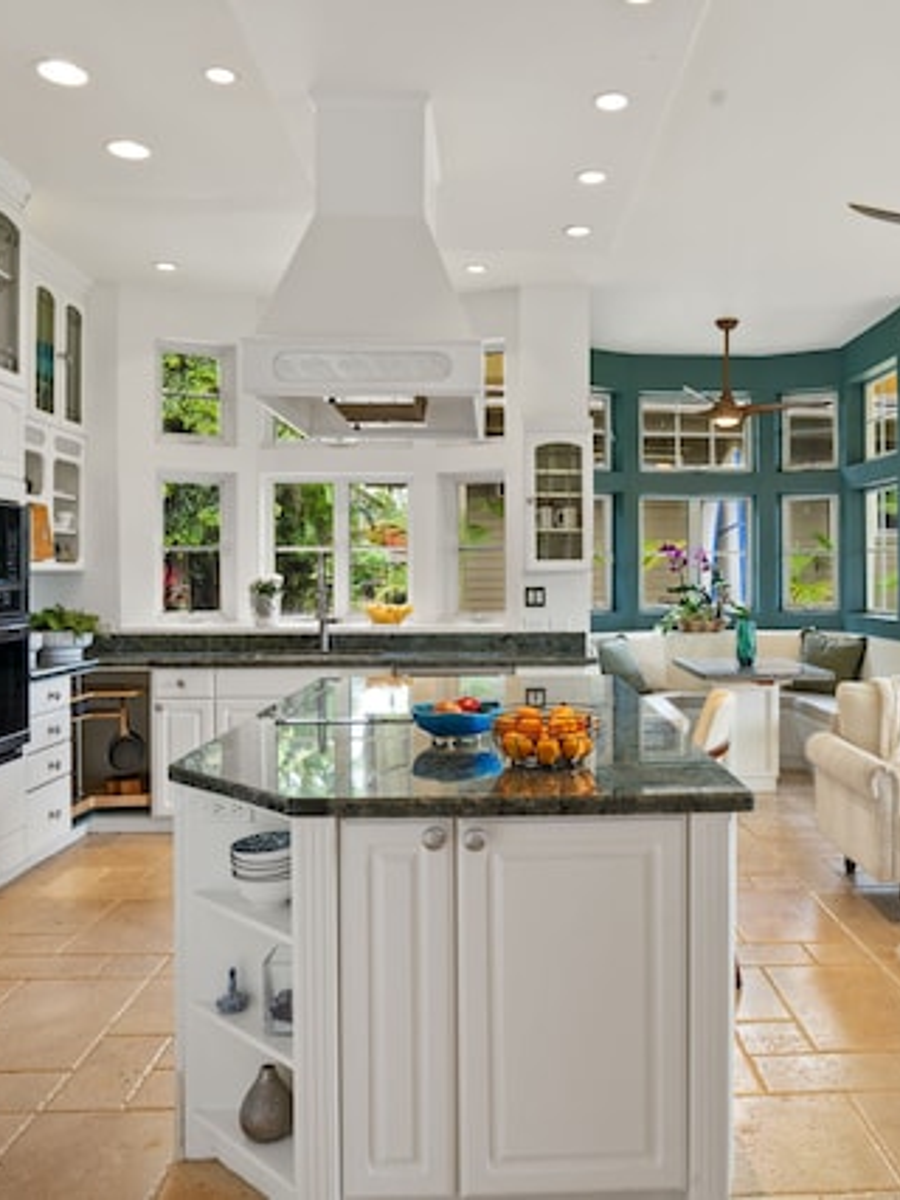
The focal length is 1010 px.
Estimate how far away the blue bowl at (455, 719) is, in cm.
254.7
